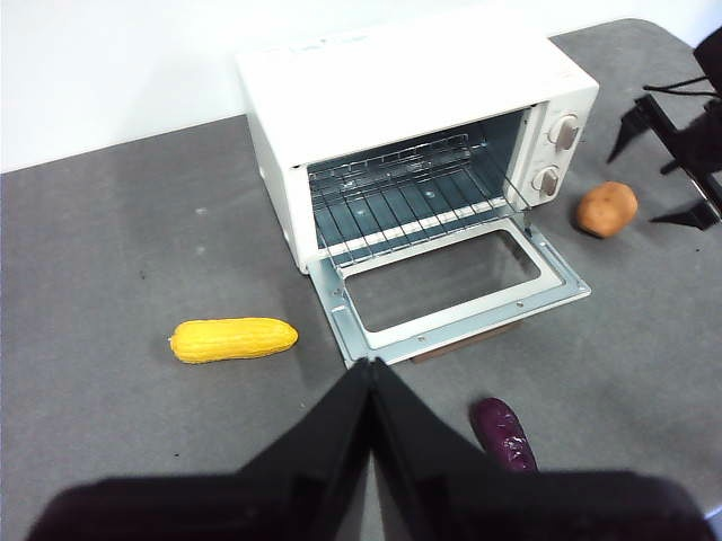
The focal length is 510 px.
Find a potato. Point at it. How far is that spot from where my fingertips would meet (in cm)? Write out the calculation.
Where the fingertips would meet: at (373, 394), depth ~ 12.3 cm
Potato: at (607, 207), depth ~ 65.2 cm
Ahead = object depth - fingertip depth = 65.2 - 12.3 = 52.9 cm
Right of the fingertips ~ 30.0 cm
Down from the fingertips ~ -11.0 cm
Distance = sqrt(ahead**2 + right**2 + down**2) = sqrt(52.9**2 + 30.0**2 + (-11.0)**2) = 61.8 cm
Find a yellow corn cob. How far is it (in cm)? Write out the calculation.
Position in the image: (201, 340)
Opposite edges: (170, 342), (297, 336)
Size in the image = sqrt((297 - 170)**2 + (342 - 336)**2) = 127 px
Physical size ~ 13.5 cm
Depth = focal length * physical size / size in the image = 510 * 13.5 / 127 = 54.2 cm
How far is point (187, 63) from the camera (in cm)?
77.0
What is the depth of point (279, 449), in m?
0.086
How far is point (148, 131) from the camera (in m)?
0.827
